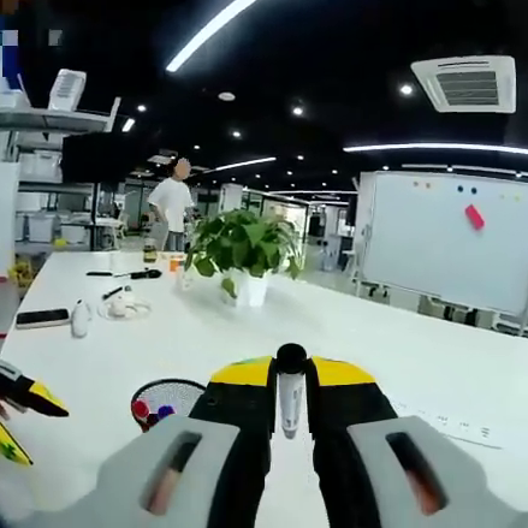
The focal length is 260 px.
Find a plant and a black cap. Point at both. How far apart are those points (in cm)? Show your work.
Plant: pixel (238, 239), depth ≈ 70.1 cm
Black cap: pixel (290, 361), depth ≈ 11.2 cm
Offset across the image ≈ 14.5 cm
Depth offset = 70.1 − 11.2 = 58.9 cm
Distance = √(offset across the image² + depth offset²) = √(14.5² + 58.9²) = 60.7 cm
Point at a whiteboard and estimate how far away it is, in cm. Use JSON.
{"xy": [426, 249], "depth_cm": 109.0}
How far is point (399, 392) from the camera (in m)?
0.376
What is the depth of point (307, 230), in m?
5.091
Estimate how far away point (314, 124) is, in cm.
364.5
